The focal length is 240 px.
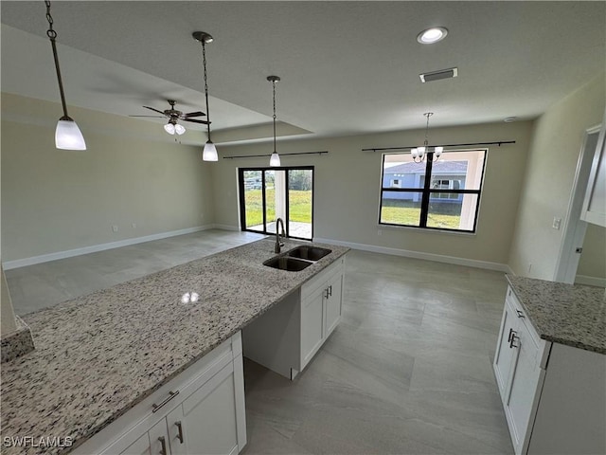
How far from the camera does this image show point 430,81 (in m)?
2.36

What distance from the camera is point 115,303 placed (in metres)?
1.36

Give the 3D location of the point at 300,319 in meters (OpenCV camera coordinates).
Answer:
(-0.02, 0.70, 1.77)

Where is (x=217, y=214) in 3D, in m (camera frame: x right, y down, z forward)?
(-2.80, -0.42, 7.70)

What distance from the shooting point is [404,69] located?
6.94 ft

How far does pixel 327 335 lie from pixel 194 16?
2659 mm

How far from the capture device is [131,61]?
78.9 inches

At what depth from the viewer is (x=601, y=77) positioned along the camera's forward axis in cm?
209

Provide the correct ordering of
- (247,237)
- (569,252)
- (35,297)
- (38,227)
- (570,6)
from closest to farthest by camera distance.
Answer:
(570,6)
(569,252)
(35,297)
(38,227)
(247,237)

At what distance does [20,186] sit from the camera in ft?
13.5

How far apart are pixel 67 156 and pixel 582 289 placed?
7.38m

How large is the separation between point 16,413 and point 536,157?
5.31 metres

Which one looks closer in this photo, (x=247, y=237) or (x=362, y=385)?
(x=362, y=385)

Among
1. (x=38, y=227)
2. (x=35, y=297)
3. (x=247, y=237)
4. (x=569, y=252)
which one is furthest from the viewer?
(x=247, y=237)

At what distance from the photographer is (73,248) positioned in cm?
486

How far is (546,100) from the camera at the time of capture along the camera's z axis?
2.84 m

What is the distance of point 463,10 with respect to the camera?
4.58 ft

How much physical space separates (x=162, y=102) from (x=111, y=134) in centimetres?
234

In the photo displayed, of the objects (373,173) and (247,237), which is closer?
(373,173)

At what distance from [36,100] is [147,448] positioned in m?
5.82

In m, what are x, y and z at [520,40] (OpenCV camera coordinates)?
(1.54, -1.33, 1.67)

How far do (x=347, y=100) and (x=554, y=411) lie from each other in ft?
10.2
